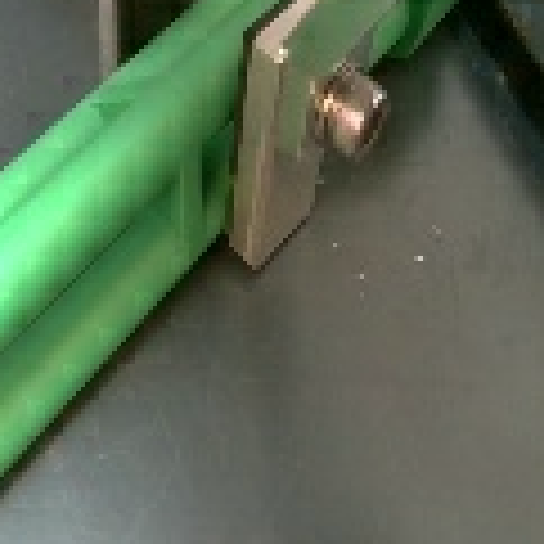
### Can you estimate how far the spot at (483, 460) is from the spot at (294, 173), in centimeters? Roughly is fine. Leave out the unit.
5

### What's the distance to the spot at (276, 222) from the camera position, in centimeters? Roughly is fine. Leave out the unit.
14

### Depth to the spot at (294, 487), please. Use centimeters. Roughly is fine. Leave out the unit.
12

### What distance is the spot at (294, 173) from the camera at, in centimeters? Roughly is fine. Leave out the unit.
14

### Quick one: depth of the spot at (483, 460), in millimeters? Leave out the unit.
131

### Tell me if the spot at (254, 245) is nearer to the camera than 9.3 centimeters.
No

